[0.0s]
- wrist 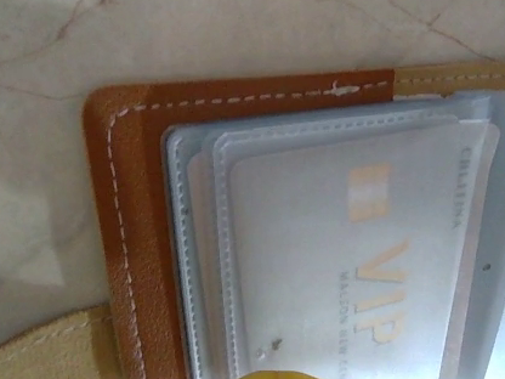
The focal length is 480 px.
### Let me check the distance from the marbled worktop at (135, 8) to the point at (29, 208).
37 mm

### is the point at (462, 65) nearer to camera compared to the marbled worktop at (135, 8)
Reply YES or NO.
NO

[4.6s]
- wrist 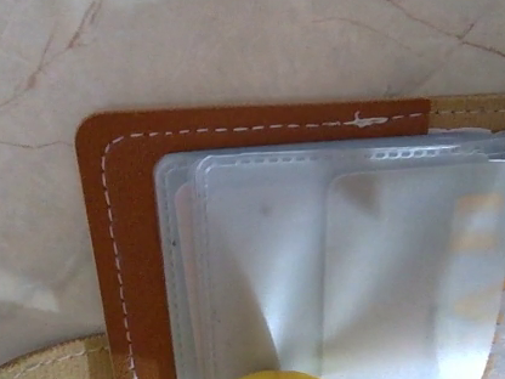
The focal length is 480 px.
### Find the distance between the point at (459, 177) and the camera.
78 mm

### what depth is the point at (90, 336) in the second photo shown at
89 mm

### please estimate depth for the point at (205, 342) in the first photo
94 mm

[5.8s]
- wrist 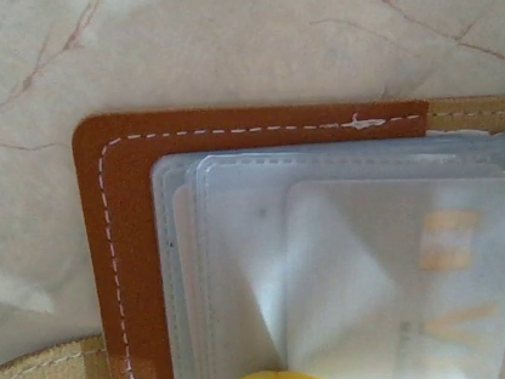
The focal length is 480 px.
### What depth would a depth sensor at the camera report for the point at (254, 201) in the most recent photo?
74 mm

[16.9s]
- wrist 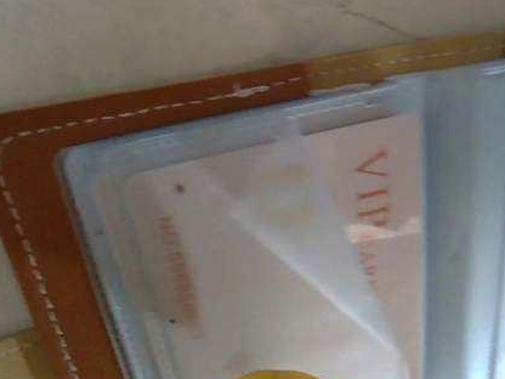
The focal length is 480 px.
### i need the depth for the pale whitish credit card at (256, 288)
91 mm

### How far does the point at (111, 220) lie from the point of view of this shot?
81 mm

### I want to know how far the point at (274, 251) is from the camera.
89 mm

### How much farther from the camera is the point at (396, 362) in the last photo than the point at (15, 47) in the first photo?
34 mm

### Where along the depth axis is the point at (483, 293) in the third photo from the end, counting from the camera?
87 mm

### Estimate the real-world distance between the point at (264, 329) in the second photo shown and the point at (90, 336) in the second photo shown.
33 mm

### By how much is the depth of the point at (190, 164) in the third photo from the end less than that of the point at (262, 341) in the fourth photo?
22 mm

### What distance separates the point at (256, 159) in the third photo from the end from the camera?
74 mm

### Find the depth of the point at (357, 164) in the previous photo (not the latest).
74 mm

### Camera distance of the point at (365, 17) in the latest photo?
91 mm

